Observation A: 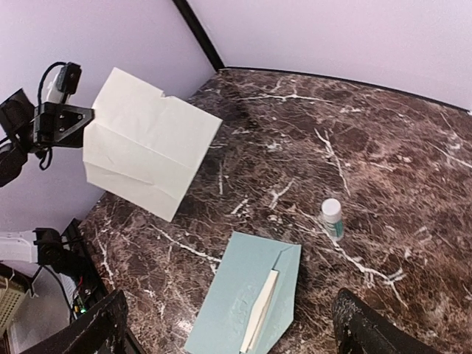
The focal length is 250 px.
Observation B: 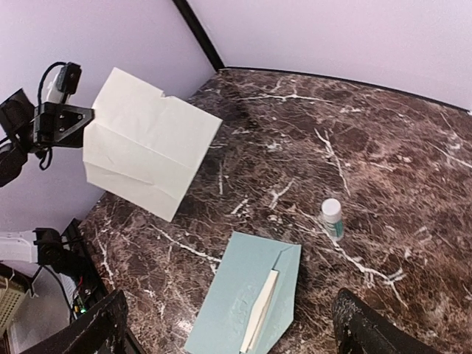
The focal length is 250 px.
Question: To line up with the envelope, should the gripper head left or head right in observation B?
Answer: left

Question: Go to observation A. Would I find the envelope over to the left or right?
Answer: left

